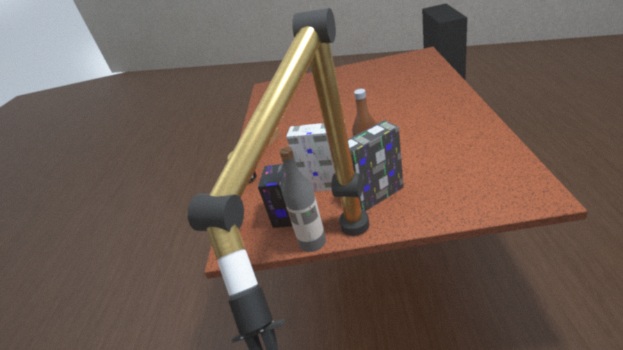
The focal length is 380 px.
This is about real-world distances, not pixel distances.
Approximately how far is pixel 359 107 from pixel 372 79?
84.0 centimetres

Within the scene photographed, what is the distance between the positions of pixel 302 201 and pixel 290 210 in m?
0.05

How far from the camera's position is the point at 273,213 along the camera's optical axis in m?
1.07

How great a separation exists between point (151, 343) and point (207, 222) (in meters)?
1.41

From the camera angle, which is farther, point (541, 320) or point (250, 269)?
point (541, 320)

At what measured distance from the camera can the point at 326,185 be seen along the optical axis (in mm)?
1183

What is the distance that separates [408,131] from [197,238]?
4.636 ft

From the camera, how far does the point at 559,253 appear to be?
5.325 feet

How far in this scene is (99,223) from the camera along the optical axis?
2.52 m

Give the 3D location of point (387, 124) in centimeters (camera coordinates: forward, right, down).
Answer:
(103.0, 20.8, -13.8)

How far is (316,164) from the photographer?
44.92 inches

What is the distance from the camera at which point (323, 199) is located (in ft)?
3.82

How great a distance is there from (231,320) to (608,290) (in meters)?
1.54

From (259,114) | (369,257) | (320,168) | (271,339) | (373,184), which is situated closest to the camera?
(271,339)

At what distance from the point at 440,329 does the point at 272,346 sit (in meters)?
1.11

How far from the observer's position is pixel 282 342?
61.22 inches

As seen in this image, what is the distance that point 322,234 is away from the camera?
39.20 inches

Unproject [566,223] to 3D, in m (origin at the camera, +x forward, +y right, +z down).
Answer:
(1.744, 1.181, 0.224)

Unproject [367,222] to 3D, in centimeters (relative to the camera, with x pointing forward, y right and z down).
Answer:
(100.8, 15.0, 12.8)

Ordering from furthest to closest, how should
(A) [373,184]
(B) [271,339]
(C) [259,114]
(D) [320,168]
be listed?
(D) [320,168], (A) [373,184], (C) [259,114], (B) [271,339]

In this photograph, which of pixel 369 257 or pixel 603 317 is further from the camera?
pixel 369 257

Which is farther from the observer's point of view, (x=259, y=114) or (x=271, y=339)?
(x=259, y=114)

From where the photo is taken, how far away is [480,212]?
0.99m
